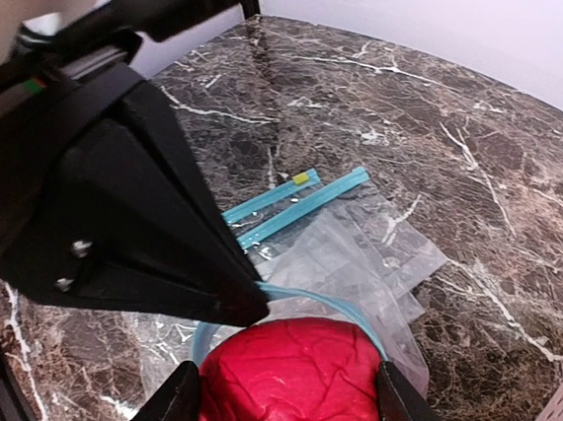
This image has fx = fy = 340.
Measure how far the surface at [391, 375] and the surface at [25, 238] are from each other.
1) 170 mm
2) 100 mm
2) 100 mm
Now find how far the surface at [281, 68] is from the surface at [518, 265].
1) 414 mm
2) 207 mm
1) 414 mm
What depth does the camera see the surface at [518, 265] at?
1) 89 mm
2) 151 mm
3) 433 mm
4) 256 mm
4) 256 mm
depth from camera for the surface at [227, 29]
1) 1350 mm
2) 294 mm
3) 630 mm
3) 630 mm
